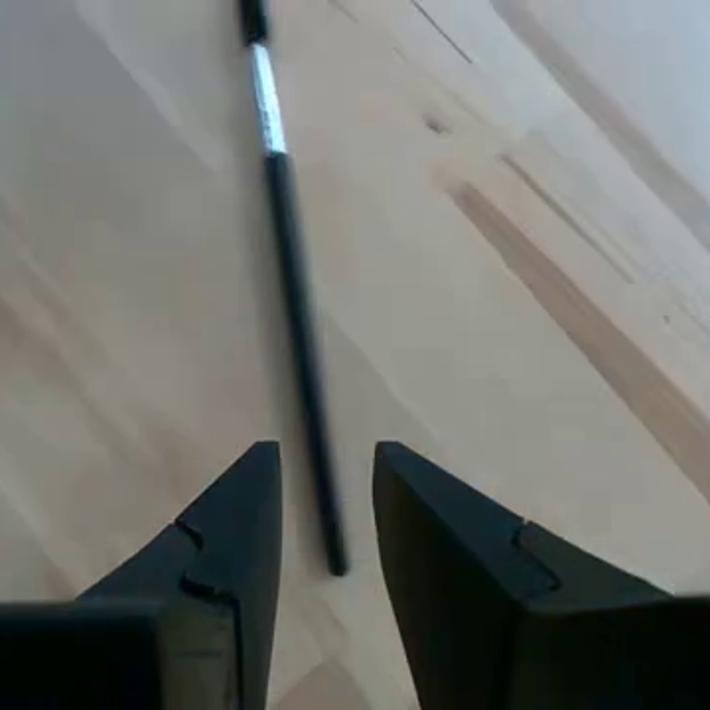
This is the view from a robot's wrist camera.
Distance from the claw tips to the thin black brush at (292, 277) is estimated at 6.1 cm.
